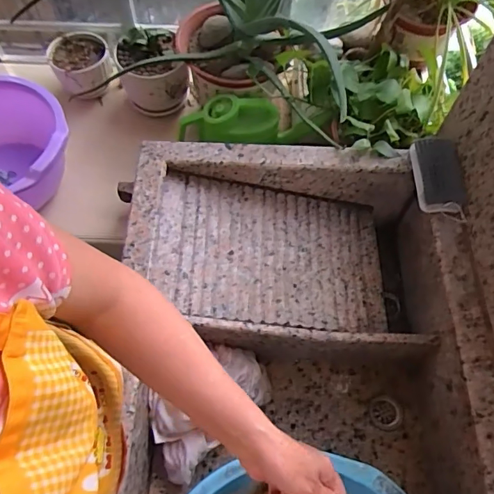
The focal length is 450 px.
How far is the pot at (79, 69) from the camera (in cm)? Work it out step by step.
Endpoints: (81, 31), (81, 98)
Actual span ~ 16.7 cm
Span in the image = 98 - 31 = 67 px
Distance from the camera = focal length * actual span / span in the image = 450 * 16.7 / 67 = 112.2 cm
